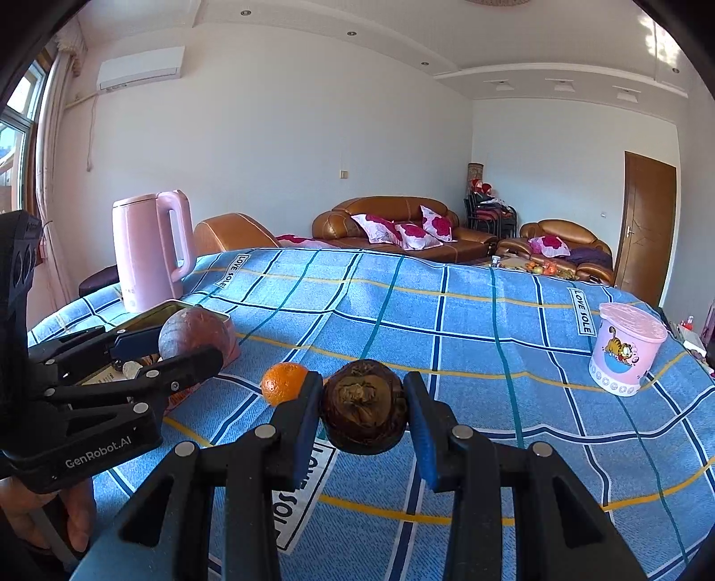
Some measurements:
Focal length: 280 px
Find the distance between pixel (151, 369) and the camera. 10 cm.
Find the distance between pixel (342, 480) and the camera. 16 cm.
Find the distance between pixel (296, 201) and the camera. 246 cm.
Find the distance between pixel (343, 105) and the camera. 235 cm.
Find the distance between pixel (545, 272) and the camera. 157 cm.
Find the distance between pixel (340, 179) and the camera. 267 cm.
